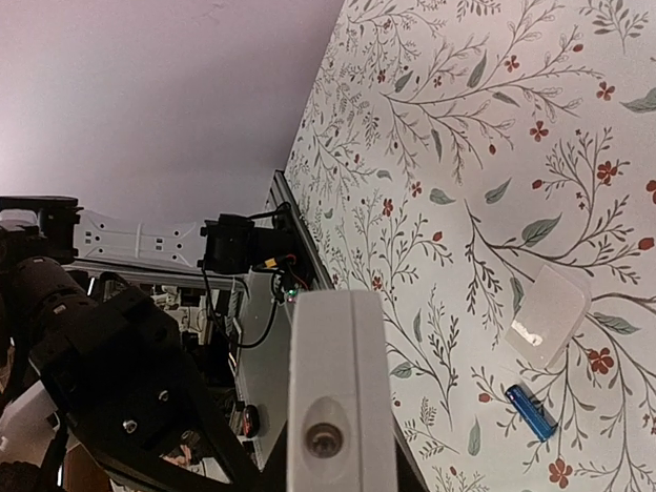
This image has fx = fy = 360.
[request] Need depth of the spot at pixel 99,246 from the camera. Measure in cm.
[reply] 42.4 centimetres
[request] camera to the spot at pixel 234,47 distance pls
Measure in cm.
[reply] 55.8 centimetres
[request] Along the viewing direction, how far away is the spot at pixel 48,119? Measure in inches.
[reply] 20.3 inches
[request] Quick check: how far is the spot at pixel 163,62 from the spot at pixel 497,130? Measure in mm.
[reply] 569 millimetres
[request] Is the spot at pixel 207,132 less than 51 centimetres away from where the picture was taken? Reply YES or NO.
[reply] NO
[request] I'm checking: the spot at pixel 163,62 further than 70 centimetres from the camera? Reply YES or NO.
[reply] NO
